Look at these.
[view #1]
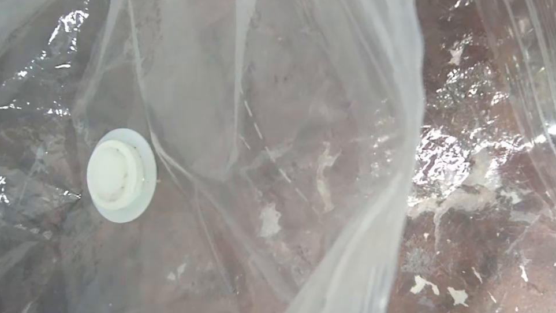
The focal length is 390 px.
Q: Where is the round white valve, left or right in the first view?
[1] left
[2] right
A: [1] left
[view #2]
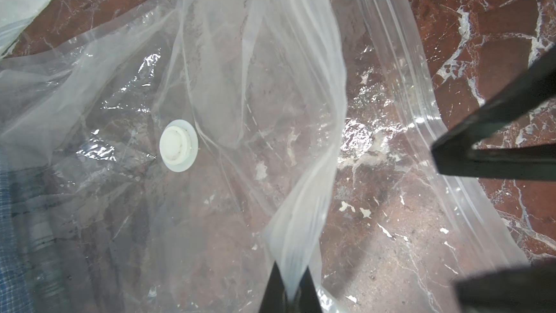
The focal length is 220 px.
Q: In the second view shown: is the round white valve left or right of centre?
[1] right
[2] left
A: [2] left
